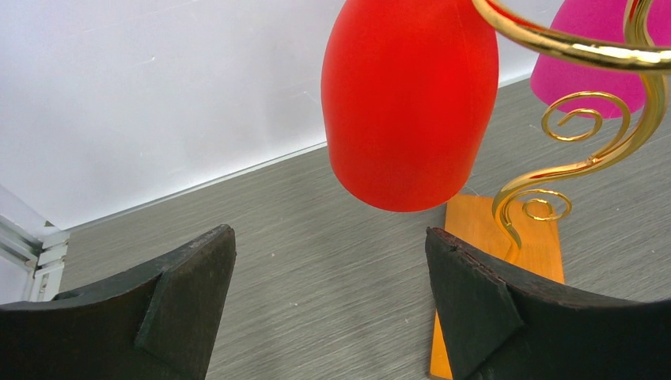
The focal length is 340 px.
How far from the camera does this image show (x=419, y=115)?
138mm

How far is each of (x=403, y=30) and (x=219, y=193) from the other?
42.4 cm

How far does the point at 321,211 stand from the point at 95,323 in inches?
15.48

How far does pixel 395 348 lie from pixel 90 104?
439 millimetres

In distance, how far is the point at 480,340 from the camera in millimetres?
93

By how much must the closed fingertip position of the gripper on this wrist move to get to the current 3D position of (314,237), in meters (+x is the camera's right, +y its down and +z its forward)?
(-0.024, 0.039, 0.281)

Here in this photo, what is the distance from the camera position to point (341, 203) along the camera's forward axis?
461 mm

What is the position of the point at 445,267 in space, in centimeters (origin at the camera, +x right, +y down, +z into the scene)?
(3.9, 2.7, 12.1)

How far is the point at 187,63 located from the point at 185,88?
3.2 centimetres

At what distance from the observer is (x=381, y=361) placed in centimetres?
33.1

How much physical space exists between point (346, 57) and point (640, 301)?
394 millimetres

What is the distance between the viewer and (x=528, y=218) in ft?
1.274

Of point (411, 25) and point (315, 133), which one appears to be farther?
point (315, 133)

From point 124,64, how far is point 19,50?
9.0 cm

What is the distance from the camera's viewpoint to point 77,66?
36.8 cm

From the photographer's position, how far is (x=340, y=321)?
36.0 cm

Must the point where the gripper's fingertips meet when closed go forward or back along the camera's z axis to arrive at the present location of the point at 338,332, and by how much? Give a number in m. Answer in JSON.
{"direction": "forward", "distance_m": 0.205}

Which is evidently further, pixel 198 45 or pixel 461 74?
pixel 198 45

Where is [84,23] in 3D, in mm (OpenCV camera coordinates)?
(-255, -172, 344)

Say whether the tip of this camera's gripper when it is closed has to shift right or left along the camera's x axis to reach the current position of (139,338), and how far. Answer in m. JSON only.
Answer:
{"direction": "left", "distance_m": 0.042}

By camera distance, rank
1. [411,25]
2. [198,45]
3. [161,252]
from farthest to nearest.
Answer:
[161,252] → [198,45] → [411,25]

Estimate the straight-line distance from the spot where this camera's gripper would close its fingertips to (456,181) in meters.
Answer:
0.066

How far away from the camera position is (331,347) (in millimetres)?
345

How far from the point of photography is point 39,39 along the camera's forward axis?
0.341m

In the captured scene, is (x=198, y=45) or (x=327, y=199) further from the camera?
(x=327, y=199)

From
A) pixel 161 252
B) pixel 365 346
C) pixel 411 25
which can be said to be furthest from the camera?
pixel 161 252

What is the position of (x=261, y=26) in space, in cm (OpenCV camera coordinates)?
(-8.8, -19.8, 40.5)
